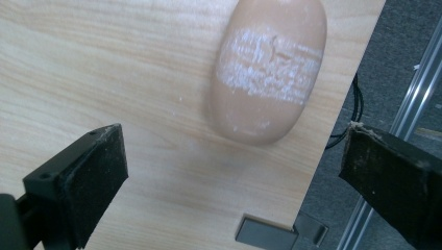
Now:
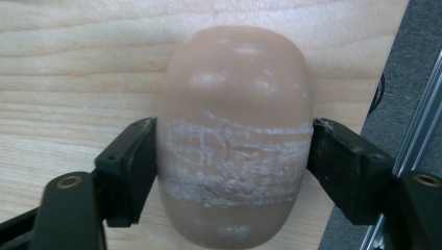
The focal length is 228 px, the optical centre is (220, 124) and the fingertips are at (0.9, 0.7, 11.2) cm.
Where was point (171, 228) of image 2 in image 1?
[209, 142]
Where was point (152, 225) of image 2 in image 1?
[195, 138]
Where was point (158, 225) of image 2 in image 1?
[199, 139]
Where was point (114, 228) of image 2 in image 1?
[164, 137]
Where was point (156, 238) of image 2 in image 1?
[195, 149]
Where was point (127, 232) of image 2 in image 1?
[174, 142]
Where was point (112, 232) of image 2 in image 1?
[161, 141]
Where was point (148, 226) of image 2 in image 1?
[191, 139]
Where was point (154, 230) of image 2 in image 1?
[195, 143]
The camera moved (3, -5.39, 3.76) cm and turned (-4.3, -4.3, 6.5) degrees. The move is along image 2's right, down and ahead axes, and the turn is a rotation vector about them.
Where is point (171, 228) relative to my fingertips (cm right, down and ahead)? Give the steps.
Same point in image 1: (209, 142)
Lens distortion: small
With the camera's turn undone = (209, 142) rotated by (4.3, 4.3, -6.5) degrees = (227, 125)
Disparity in y = 125 - 228 = -103 px
Pixels from centre = 125 - 124 = 1 px
Depth = (focal length · move down - pixels from centre · move ahead) / disparity = (228 · (-5.39) - 1 · 3.76) / (-103) = (-1228.92 - 3.76) / (-103) = -1232.68 / (-103) = 12.0 cm
Right of the camera = (x - centre x) · depth / focal length = (171 - 220) · 12.0 / 228 = -2.6 cm
Down from the camera = (y - centre y) · depth / focal length = (228 - 124) · 12.0 / 228 = 5.5 cm
Offset = (right, down, depth) - fingertips = (-2.6, 5.5, 12.0) - (0.9, 0.7, 11.2) = (-3.5, 4.8, 0.8) cm
Between the fingers? no
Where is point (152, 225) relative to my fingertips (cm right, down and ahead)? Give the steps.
Same point in image 1: (195, 138)
Lens distortion: small
With the camera's turn undone = (195, 138) rotated by (4.3, 4.3, -6.5) degrees = (213, 123)
Disparity in y = 123 - 225 = -102 px
Pixels from centre = 123 - 124 = -1 px
Depth = (focal length · move down - pixels from centre · move ahead) / disparity = (228 · (-5.39) - (-1) · 3.76) / (-102) = (-1228.92 - (-3.76)) / (-102) = -1225.16 / (-102) = 12.0 cm
Right of the camera = (x - centre x) · depth / focal length = (152 - 220) · 12.0 / 228 = -3.6 cm
Down from the camera = (y - centre y) · depth / focal length = (225 - 124) · 12.0 / 228 = 5.3 cm
Offset = (right, down, depth) - fingertips = (-3.6, 5.3, 12.0) - (0.9, 0.7, 11.2) = (-4.5, 4.6, 0.8) cm
Between the fingers? no
